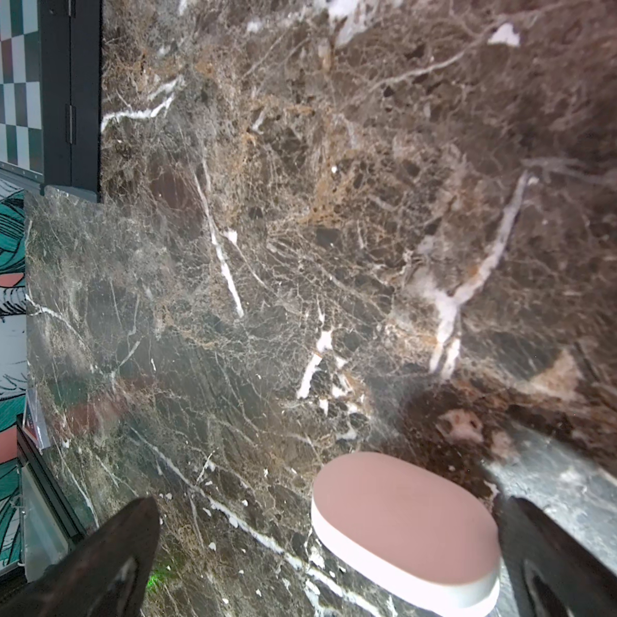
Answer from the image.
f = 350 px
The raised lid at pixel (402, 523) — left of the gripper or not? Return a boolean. false
